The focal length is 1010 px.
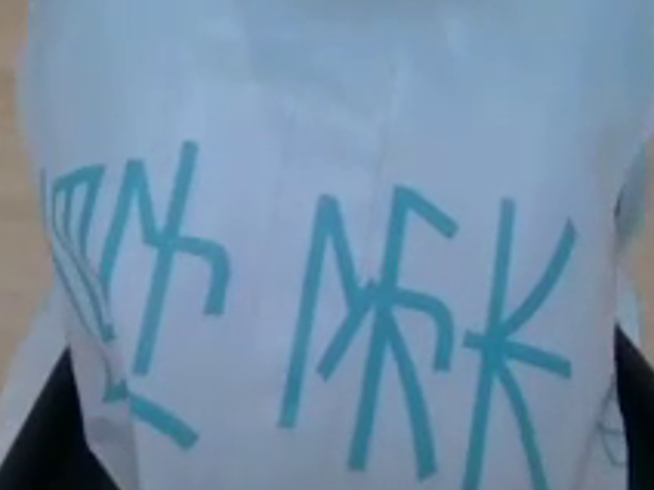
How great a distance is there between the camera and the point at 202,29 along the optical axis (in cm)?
8.2

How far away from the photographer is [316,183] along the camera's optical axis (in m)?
0.078

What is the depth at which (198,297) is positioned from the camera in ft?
0.252

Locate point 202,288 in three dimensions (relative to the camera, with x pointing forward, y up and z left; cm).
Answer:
(7.7, -0.3, 1.0)

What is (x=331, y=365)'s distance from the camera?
0.075 meters

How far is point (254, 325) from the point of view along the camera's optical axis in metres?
0.076

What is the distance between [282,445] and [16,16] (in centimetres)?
32.2

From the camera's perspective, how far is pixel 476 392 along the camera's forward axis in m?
0.076

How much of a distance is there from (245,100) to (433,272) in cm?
2.0

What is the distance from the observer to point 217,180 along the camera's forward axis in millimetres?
78

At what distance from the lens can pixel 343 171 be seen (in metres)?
0.078

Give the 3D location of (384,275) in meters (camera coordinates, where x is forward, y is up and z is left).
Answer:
(0.076, -0.003, -0.004)

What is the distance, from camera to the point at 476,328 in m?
0.077

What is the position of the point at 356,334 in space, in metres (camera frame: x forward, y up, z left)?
(0.075, -0.007, -0.002)

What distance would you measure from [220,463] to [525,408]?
2.3 cm
